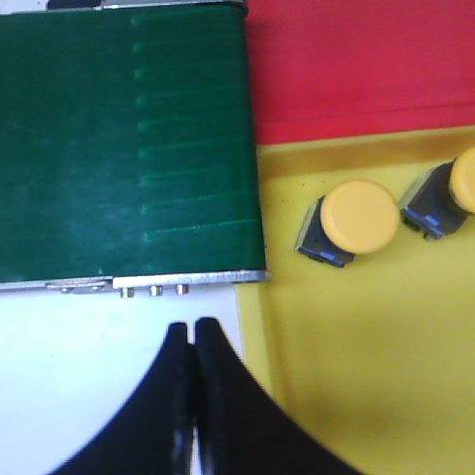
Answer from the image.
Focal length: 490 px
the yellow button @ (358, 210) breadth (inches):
1.5
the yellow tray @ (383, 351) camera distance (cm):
30.4
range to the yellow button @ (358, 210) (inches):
9.5
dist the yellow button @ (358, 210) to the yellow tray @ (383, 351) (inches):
4.4
